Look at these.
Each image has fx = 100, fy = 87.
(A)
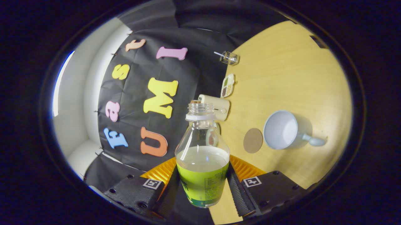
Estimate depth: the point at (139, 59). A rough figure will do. Approx. 70 centimeters.
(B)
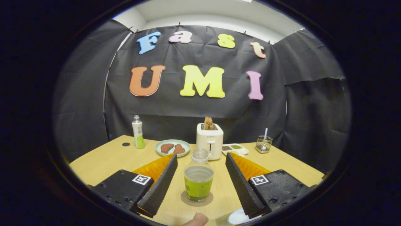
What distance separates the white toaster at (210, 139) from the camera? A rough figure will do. Approx. 44 centimeters.
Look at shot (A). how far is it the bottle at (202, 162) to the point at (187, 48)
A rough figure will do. Approx. 98 centimeters.
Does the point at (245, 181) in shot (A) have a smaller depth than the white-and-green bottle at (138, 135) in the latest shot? Yes.
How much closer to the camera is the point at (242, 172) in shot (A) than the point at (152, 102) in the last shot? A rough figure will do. 60 centimeters.
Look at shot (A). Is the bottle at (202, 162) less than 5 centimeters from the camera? No.
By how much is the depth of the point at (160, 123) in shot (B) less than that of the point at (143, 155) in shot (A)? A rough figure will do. 16 centimeters.
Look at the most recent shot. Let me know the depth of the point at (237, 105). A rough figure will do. Approx. 76 centimeters.
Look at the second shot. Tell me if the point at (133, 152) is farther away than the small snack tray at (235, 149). No.
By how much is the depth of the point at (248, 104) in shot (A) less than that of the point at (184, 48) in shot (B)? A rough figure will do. 27 centimeters.
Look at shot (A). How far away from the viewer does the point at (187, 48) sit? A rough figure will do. Approx. 71 centimeters.
